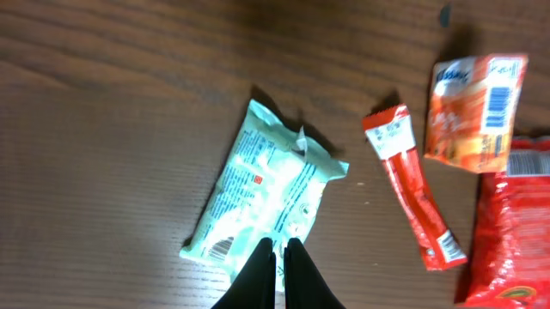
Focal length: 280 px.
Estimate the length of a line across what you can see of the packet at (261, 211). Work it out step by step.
Real size ≈ 12.4 cm
Edges: (230, 277), (302, 128)
Apparent size = √((302 - 230)² + (277 - 128)²) = 165 px
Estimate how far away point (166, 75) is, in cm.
19.3
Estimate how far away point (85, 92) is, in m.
0.19
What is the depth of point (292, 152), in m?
0.18
